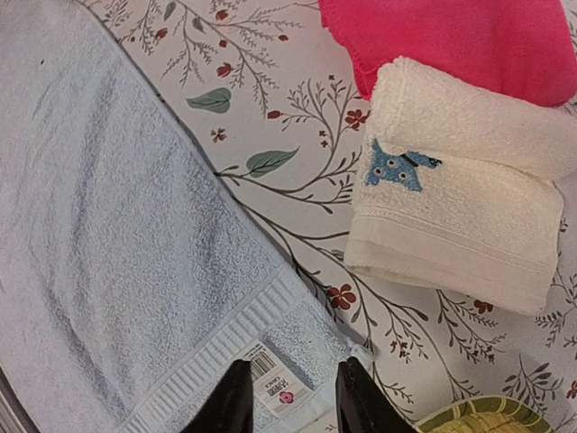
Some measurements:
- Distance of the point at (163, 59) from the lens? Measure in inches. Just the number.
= 8.0
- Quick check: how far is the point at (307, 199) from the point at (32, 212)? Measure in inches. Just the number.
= 9.6
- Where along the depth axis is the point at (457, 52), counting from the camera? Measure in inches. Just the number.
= 5.4
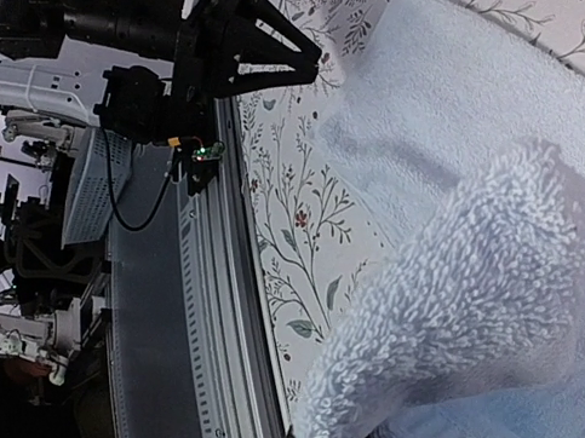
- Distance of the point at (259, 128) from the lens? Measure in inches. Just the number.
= 17.5
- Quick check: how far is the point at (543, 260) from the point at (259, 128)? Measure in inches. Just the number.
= 15.6
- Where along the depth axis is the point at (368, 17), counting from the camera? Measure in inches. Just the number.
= 13.4
